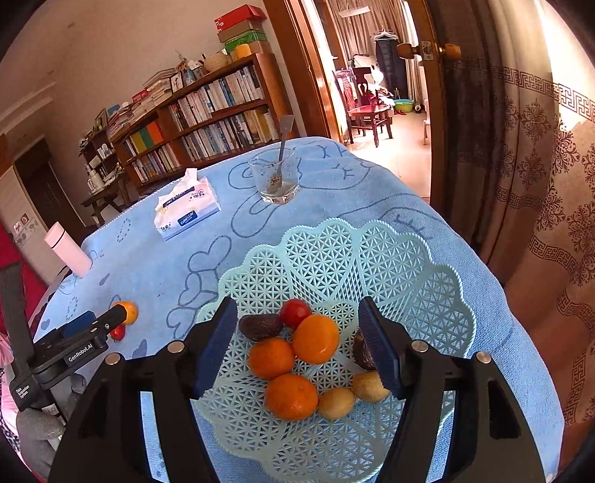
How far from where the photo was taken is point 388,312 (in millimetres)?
185

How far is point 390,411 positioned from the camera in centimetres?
12.0

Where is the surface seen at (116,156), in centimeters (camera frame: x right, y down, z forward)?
(-204.8, -96.4, 190.6)

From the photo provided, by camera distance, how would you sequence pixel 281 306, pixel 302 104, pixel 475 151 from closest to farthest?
pixel 281 306 < pixel 475 151 < pixel 302 104

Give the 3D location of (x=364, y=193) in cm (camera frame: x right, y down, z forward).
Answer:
(9.5, -6.8, 31.8)

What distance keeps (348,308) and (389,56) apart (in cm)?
467.5

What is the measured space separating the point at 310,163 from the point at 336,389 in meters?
0.386

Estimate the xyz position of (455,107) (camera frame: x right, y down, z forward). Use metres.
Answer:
(0.614, -0.520, 0.634)

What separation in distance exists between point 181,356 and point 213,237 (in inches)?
11.73

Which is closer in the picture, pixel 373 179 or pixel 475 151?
pixel 373 179

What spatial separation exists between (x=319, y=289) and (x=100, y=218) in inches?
131.90

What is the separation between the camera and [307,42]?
97.7cm

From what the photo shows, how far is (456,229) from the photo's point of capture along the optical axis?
0.932m

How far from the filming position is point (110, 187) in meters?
1.604

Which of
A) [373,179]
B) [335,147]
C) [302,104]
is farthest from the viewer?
[302,104]

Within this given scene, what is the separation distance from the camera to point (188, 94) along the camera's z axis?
1.133m

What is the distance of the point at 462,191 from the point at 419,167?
1.202 meters

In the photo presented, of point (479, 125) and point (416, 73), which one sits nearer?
point (479, 125)

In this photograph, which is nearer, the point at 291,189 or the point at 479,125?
the point at 291,189

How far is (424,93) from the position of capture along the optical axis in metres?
3.038

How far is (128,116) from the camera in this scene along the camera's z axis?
4.148 feet

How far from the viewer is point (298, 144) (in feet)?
1.628

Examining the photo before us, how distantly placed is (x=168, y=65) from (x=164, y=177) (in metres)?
0.908
